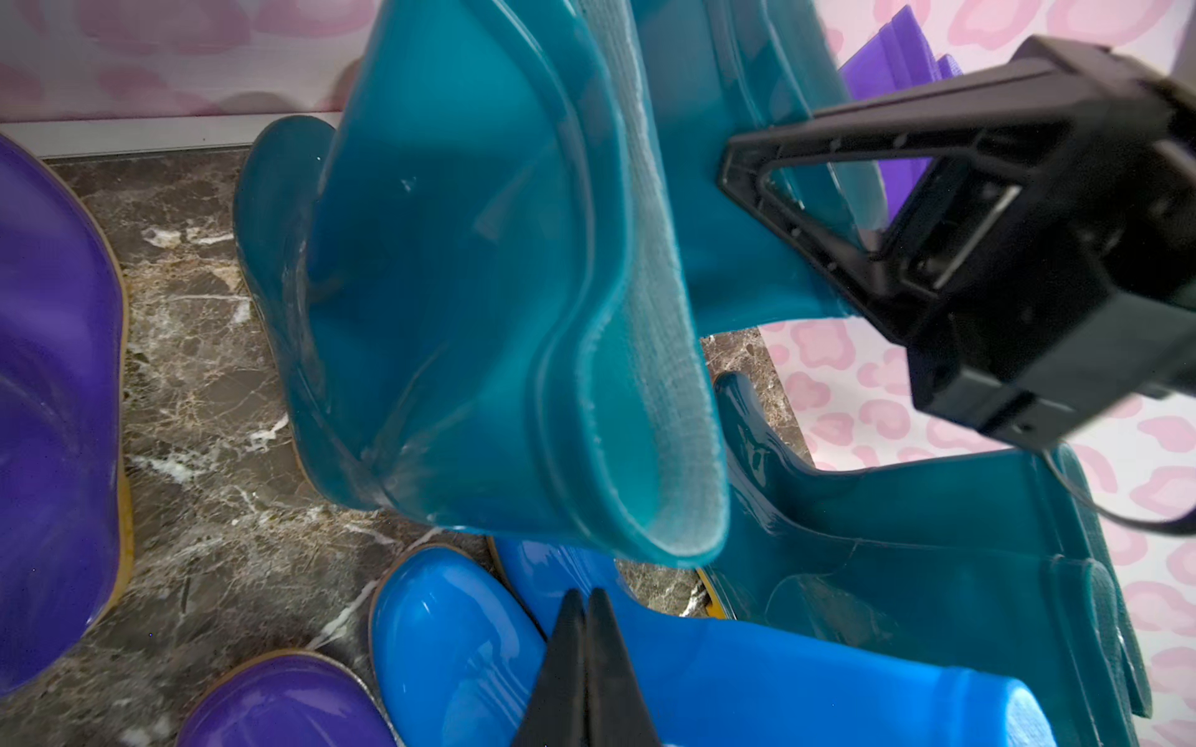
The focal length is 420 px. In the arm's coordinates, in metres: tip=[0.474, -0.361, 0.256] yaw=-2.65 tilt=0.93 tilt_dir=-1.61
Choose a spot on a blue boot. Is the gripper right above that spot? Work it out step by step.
Blue boot: at (453, 647)
Going straight down, the gripper lands at: (384, 542)
Offset right in the picture ≈ 0.039 m
Offset up in the picture ≈ -0.055 m
Picture right, in the arm's axes = (cos(yaw), sin(yaw)) = (cos(-2.65), sin(-2.65)) = (-0.882, -0.472)
Picture up, in the arm's axes = (-sin(yaw), cos(yaw)) = (0.472, -0.882)
Move = offset right * picture right + offset up * picture up = 0.039 * (-0.882, -0.472) + (-0.055) * (0.472, -0.882) = (-0.060, 0.030) m
Target = tip + move = (0.474, -0.361) + (-0.060, 0.030) = (0.414, -0.331) m
Length of the move = sqrt((-0.060)^2 + 0.030^2) = 0.067 m
Lined up (within 0.02 m)? 0.067 >= 0.02, so no
